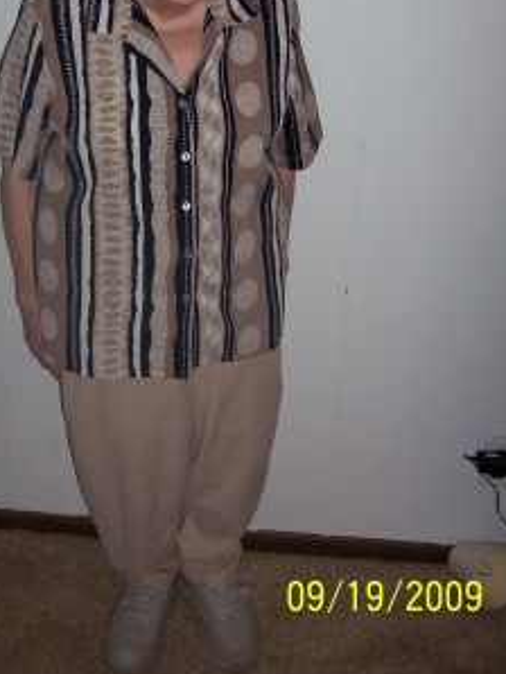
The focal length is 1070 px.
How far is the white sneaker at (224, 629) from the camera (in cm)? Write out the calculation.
Opposite edges: (182, 576), (228, 670)
Real size across the line of sight ~ 20.3 cm
Size in pixels = sqrt((228 - 182)**2 + (670 - 576)**2) = 105 px
Distance from the camera = focal length * real size / size in pixels = 1070 * 20.3 / 105 = 206.9 cm
